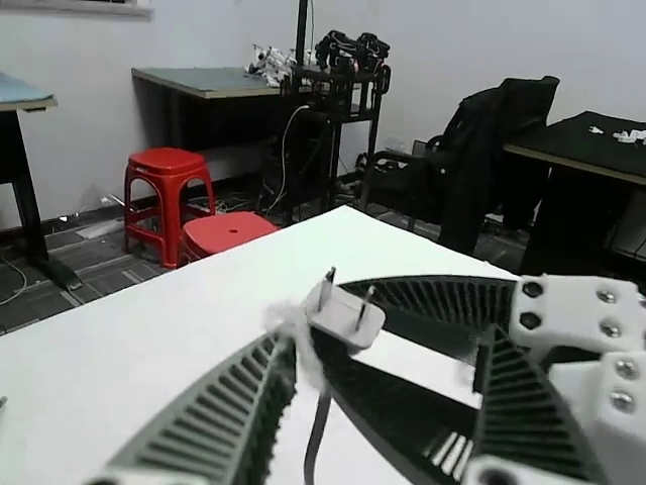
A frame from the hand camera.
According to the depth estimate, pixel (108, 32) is 155cm from the camera.
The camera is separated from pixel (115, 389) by 35cm.
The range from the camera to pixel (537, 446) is 8cm.
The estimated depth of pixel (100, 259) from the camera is 154cm.
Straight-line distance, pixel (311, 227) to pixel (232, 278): 14cm.
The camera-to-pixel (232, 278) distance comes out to 48cm.
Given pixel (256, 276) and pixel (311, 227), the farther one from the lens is pixel (311, 227).
